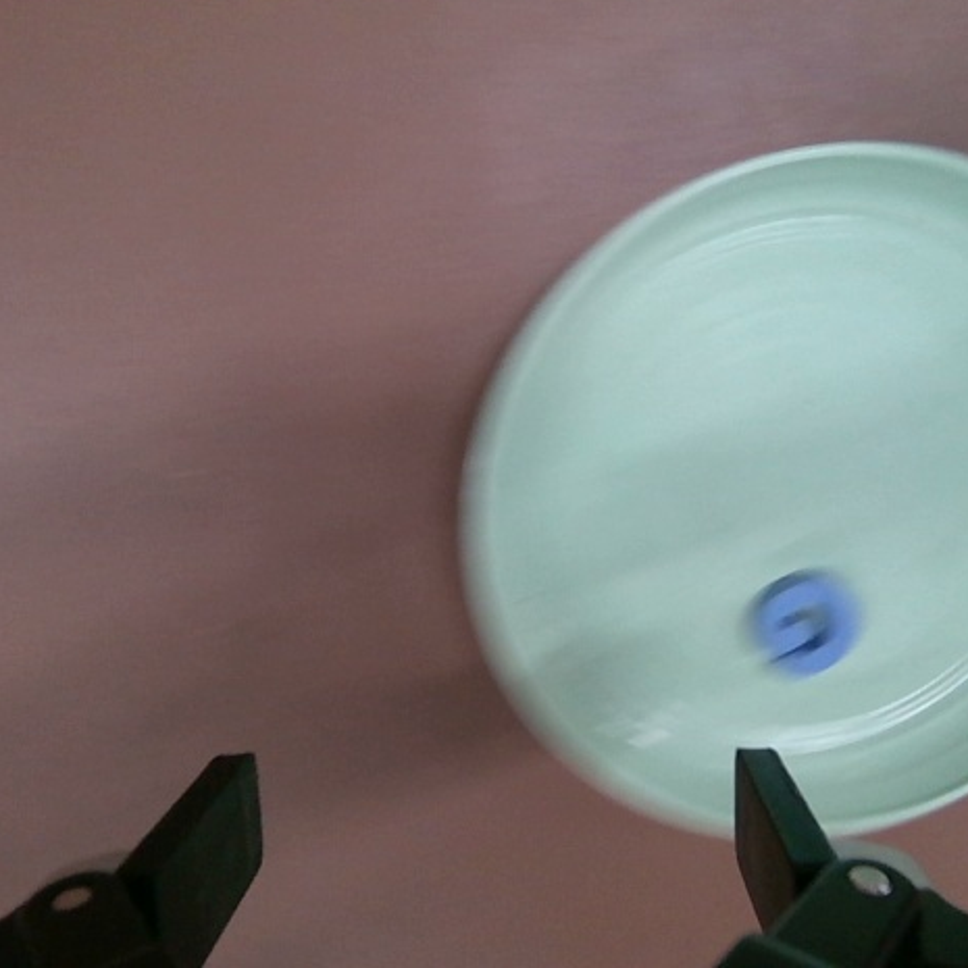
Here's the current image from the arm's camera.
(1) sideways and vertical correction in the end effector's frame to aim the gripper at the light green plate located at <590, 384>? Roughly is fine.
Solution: Move 1 inch to the right and 3 inches up.
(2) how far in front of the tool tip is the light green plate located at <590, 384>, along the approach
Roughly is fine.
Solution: About 3 inches, forward only.
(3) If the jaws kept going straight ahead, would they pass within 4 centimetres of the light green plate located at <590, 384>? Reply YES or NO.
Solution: NO
